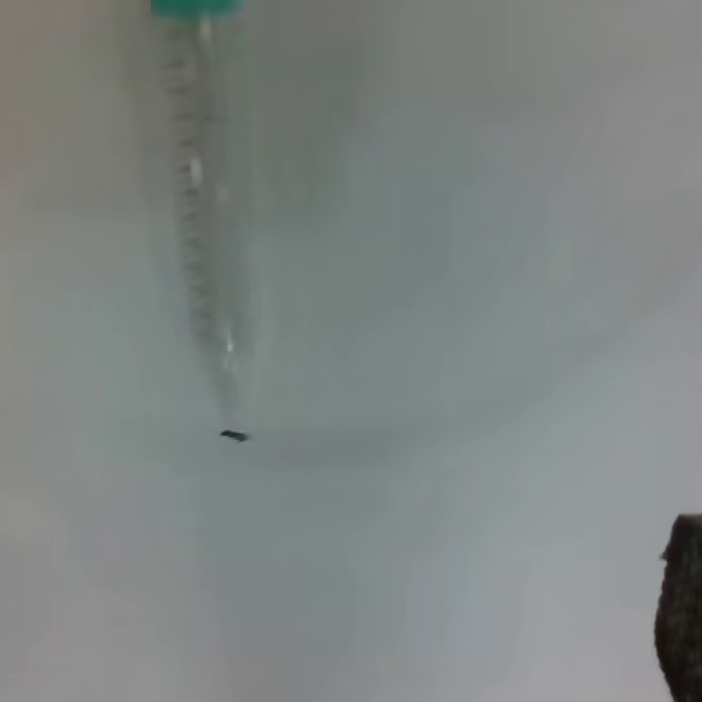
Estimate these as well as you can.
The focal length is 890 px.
Do you know how far the fingertips are from the tube at (x=206, y=220)? Answer in cm. Just the number.
14.5
